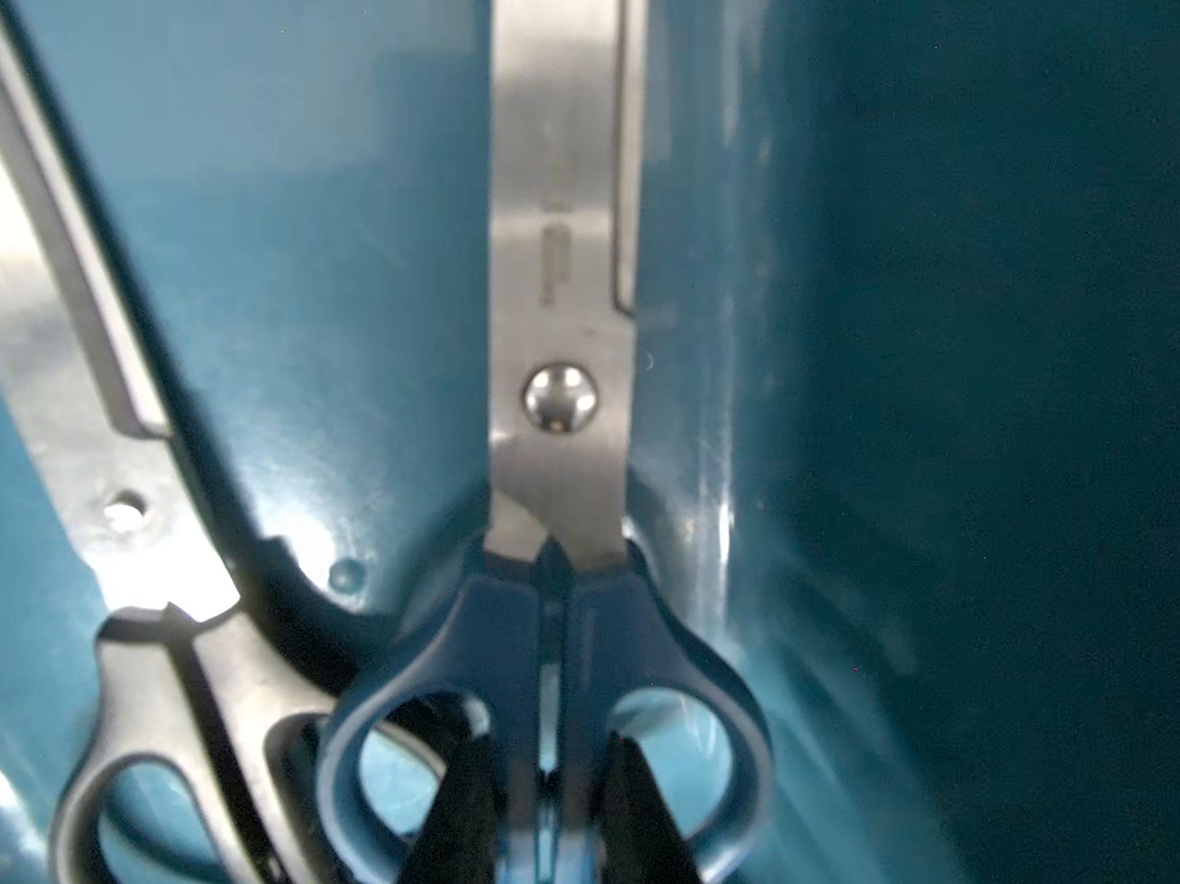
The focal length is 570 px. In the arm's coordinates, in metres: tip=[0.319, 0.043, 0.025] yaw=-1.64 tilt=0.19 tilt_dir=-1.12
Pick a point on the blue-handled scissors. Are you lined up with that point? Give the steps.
Blue-handled scissors: at (564, 296)
Going straight down, the gripper lands at: (557, 769)
Error right in the picture ≈ 0.002 m
Error up in the picture ≈ 0.071 m
Picture right, in the arm's axes = (cos(yaw), sin(yaw)) = (cos(-1.64), sin(-1.64)) = (-0.069, -0.998)
Picture up, in the arm's axes = (-sin(yaw), cos(yaw)) = (0.998, -0.069)
Move = error right × picture right + error up × picture up = 0.002 × (-0.069, -0.998) + 0.071 × (0.998, -0.069) = (0.071, -0.007) m
Target = tip + move = (0.319, 0.043) + (0.071, -0.007) = (0.390, 0.036) m
Distance to move = √(0.071² + (-0.007)²) = 0.071 m
Lined up (within 0.02 m)? 0.071 ≥ 0.02, so no
